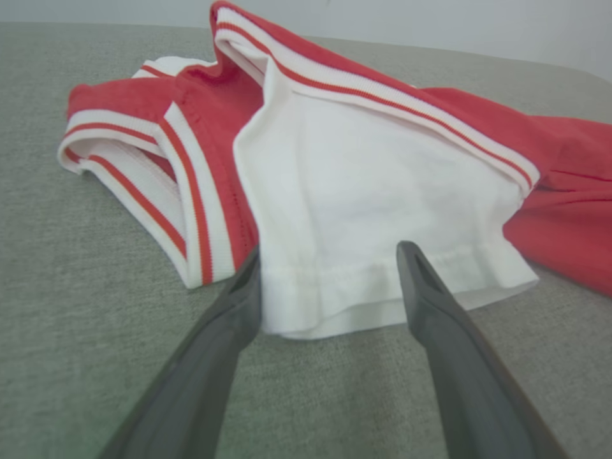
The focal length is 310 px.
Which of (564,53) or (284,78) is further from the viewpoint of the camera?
(564,53)

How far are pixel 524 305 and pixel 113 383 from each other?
170 mm

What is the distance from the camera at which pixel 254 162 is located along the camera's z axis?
11.6 centimetres

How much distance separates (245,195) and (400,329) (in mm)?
81

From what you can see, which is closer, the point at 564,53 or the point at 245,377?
the point at 245,377

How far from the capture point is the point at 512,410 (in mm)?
52

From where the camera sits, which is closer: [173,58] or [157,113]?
[157,113]

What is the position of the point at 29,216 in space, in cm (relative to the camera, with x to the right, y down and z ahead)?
(-10.7, -0.5, 12.5)

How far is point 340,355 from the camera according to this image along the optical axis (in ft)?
0.367

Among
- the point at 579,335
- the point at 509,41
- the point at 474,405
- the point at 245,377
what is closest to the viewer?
the point at 474,405

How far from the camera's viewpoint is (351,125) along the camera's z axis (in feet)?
0.453

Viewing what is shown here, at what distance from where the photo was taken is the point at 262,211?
0.353ft

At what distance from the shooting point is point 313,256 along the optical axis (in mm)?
110

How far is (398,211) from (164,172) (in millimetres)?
98

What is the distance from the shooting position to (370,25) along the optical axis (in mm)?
490

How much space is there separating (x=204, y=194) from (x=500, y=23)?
667mm

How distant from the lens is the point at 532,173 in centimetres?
13.2

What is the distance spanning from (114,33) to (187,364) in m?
0.272

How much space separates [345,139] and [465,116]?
6.1cm

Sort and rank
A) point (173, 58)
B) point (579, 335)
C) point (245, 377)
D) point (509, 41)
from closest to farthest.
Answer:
point (245, 377), point (579, 335), point (173, 58), point (509, 41)

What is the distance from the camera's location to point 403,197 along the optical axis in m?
0.125

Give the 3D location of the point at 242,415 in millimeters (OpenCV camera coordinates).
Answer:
(-20, 59, 97)

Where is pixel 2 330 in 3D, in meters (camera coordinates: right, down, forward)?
(-0.097, 0.032, 0.101)
